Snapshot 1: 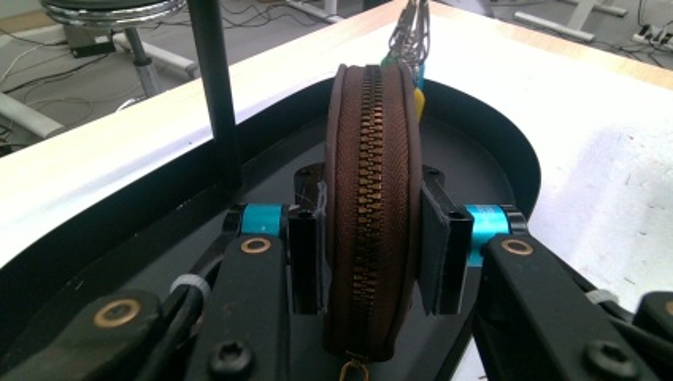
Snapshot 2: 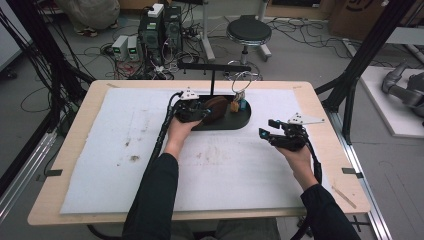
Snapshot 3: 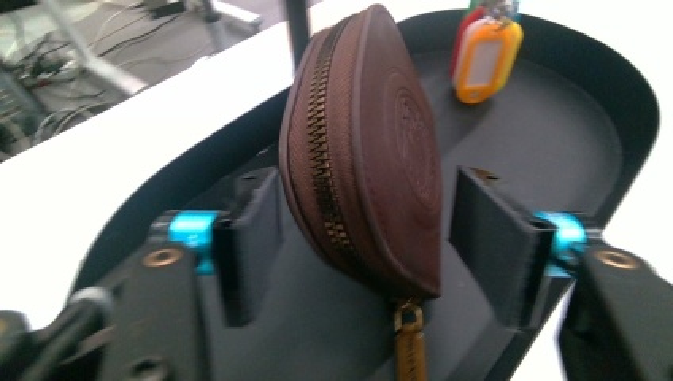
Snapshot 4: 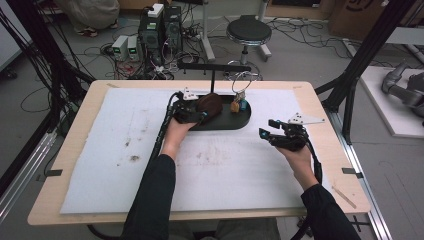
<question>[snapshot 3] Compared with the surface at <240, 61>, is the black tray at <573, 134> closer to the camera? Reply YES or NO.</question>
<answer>YES</answer>
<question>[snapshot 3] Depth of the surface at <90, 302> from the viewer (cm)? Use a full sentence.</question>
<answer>From where the picture was taken, the surface at <90, 302> is about 6.4 cm away.</answer>
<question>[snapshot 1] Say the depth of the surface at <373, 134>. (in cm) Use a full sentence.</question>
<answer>By my estimate, the surface at <373, 134> is 9.2 cm from the camera.</answer>
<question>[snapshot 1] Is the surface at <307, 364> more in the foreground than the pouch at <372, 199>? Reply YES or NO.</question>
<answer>NO</answer>
